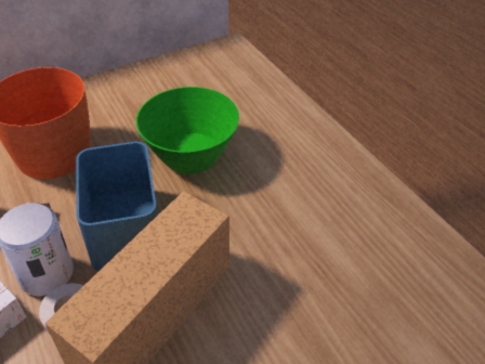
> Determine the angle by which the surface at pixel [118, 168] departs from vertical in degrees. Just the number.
0
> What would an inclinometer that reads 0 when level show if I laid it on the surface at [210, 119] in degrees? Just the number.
65
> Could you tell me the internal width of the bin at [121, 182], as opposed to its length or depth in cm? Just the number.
10
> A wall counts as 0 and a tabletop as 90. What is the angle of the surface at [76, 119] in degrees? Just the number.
3
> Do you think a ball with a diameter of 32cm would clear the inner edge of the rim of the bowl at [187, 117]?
no
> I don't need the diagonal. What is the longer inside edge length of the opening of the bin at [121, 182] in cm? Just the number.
14
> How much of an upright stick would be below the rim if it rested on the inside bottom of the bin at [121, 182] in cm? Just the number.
10
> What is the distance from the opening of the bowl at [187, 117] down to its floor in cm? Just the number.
8
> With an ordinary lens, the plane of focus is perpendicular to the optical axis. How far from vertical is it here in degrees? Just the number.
46
